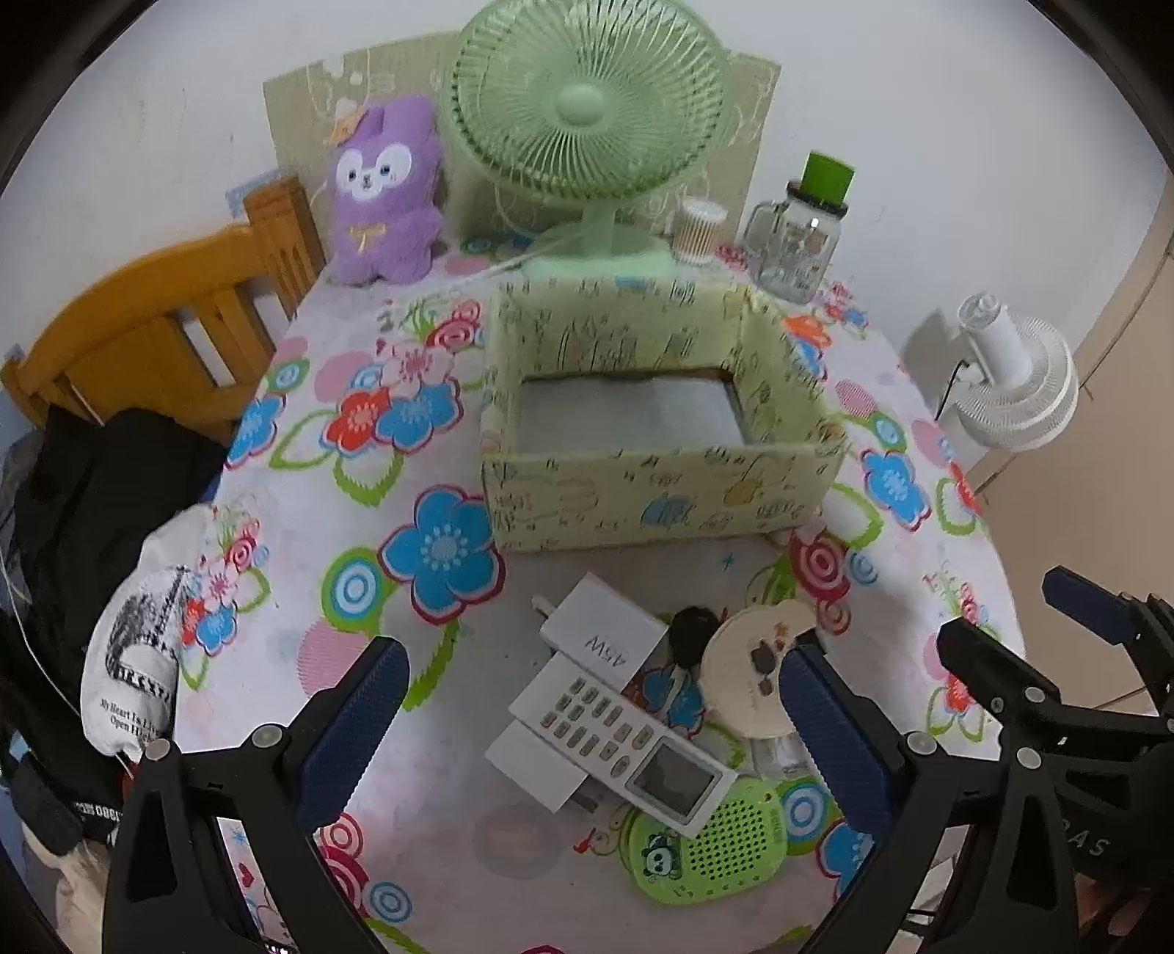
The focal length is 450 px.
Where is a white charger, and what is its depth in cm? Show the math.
Location: (606, 635)
Edge pixels: (560, 602), (645, 661)
Apparent size = √((645 - 560)² + (661 - 602)²) = 103 px
True size ≈ 5.6 cm
Distance = focal length × true size / apparent size = 450 × 5.6 / 103 = 24.5 cm
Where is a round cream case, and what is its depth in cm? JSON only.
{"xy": [751, 679], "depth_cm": 21.7}
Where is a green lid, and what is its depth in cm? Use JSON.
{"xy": [828, 180], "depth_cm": 32.3}
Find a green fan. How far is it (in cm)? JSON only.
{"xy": [587, 124], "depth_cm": 22.8}
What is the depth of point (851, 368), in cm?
40.9
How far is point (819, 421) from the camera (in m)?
0.238
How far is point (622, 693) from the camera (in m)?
0.245
